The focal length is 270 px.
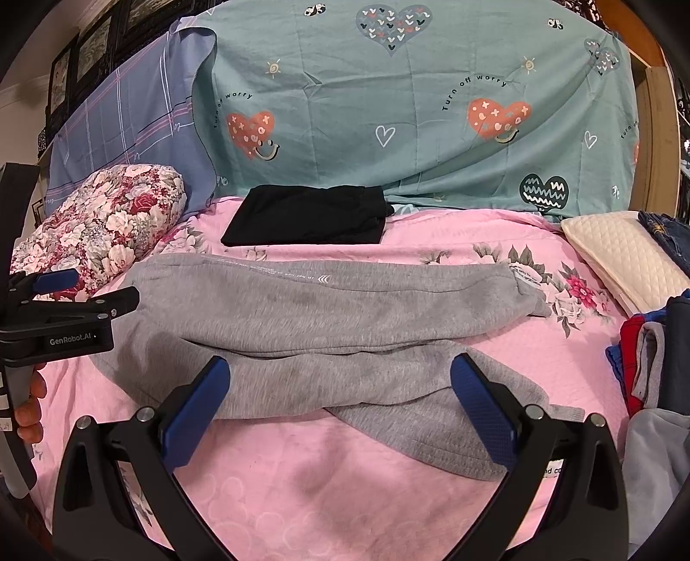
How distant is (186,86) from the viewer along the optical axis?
426mm

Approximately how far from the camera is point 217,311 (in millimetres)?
321

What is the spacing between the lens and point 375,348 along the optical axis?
0.764 feet

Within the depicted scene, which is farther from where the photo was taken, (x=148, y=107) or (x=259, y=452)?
(x=148, y=107)

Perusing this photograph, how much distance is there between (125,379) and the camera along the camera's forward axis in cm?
19.6

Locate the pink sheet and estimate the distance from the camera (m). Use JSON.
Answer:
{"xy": [345, 487], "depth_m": 0.149}

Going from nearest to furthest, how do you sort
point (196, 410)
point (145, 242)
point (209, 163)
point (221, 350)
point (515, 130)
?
point (196, 410) → point (221, 350) → point (515, 130) → point (145, 242) → point (209, 163)

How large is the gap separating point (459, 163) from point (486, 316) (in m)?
0.392

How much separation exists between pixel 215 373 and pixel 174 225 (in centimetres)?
67.9

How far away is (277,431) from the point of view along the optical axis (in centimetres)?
19.2

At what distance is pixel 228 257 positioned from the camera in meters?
0.440

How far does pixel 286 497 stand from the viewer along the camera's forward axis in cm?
14.2

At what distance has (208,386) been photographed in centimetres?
8.8

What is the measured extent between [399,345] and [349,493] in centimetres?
13.7

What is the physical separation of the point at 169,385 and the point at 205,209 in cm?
53.0

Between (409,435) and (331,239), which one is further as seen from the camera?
(331,239)

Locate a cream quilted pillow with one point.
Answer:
[625, 258]

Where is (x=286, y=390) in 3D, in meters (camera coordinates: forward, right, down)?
(0.184, -0.041, 0.082)

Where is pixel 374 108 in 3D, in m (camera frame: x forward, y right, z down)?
(0.474, 0.071, -0.366)
